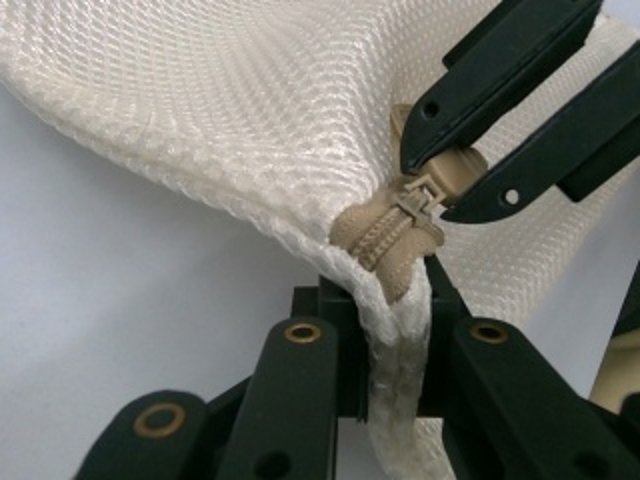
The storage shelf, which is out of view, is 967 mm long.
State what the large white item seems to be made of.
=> woven mesh fabric
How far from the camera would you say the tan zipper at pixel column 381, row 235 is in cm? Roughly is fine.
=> 7 centimeters.
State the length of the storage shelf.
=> The storage shelf is 967 mm long.
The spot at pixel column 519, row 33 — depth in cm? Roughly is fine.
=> 7 centimeters.
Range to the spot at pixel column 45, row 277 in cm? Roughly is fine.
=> 10 centimeters.
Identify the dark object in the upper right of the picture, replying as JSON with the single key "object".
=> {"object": "robot gripper"}
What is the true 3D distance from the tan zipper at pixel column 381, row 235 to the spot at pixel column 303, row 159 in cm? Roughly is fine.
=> 2 centimeters.
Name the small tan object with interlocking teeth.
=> a zipper
